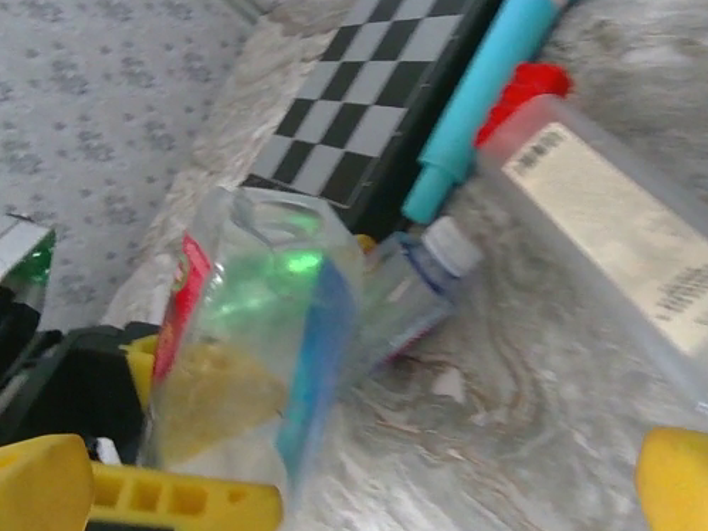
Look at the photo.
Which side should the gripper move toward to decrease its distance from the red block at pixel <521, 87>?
Right

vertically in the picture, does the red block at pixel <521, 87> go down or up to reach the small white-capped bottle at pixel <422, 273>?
Down

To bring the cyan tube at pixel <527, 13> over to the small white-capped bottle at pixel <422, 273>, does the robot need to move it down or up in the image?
Down

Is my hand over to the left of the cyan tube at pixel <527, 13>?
Yes

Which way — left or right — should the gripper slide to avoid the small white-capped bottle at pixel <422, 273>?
Left

